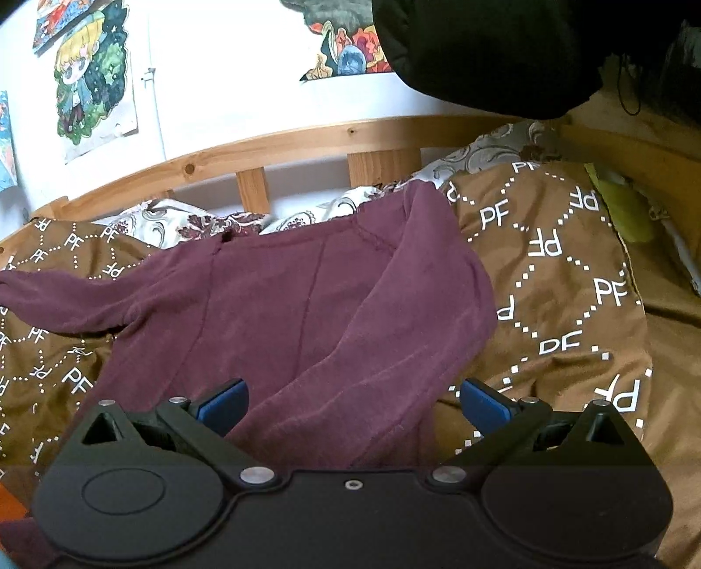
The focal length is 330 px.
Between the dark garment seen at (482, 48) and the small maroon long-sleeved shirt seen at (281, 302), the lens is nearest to the dark garment.
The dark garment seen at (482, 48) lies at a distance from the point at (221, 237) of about 41 centimetres.
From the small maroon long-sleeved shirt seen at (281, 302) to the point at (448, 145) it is 37 centimetres.
